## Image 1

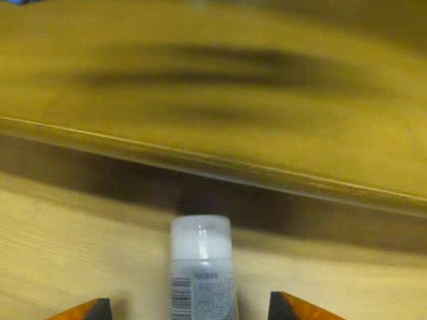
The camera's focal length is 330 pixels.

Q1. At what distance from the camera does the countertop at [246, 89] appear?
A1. About 13.5 cm.

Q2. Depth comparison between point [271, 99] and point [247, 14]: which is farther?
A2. Point [247, 14].

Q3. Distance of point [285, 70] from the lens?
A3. About 14.5 cm.

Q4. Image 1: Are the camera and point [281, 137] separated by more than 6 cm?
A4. Yes.

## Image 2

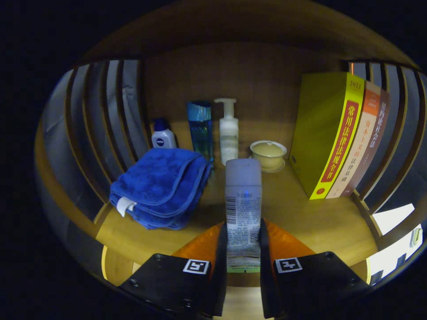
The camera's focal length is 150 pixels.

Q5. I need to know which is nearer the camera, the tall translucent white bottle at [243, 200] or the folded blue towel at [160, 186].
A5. The tall translucent white bottle.

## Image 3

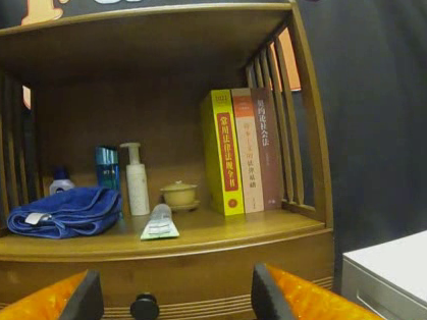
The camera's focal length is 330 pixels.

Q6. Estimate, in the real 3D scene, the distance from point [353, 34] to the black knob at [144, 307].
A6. About 142.2 cm.

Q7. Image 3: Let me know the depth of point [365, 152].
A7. About 126.4 cm.

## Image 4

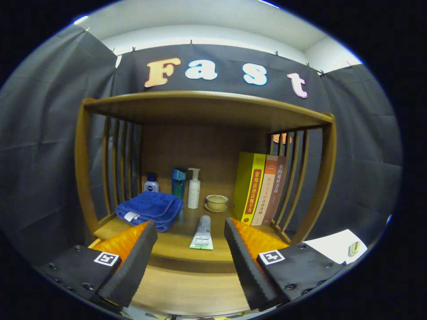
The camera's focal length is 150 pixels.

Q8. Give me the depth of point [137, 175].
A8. About 55.1 cm.

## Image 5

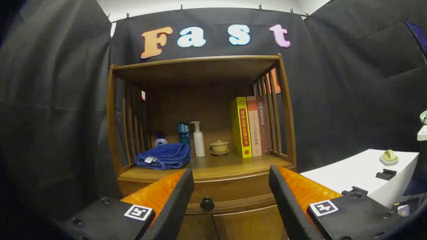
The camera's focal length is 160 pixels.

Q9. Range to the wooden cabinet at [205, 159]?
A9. About 73.3 cm.

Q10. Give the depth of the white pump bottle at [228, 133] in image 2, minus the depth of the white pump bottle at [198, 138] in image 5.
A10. -47.6 cm.

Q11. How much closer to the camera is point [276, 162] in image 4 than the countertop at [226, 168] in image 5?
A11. 13.0 cm.

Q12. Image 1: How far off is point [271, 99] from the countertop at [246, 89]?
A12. About 1.2 cm.

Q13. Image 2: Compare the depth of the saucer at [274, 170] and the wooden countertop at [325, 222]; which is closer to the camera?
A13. The wooden countertop.

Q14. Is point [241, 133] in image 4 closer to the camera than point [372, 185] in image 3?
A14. Yes.

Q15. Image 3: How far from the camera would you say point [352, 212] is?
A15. About 124.8 cm.

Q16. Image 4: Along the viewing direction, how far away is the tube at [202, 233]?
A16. About 34.8 cm.

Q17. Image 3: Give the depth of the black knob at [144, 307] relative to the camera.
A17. About 46.8 cm.

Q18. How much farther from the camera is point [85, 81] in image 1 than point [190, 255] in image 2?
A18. 5.5 cm.

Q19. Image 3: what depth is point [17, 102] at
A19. About 78.8 cm.

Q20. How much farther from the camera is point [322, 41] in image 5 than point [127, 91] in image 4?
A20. 55.2 cm.

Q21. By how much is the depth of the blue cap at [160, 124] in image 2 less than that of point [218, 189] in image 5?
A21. 10.0 cm.

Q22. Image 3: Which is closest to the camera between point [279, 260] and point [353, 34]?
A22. Point [279, 260].

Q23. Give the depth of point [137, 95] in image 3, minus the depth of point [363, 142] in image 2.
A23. 78.9 cm.

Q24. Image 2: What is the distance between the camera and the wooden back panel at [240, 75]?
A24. About 27.6 cm.

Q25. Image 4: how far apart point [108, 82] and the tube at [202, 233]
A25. About 123.8 cm.

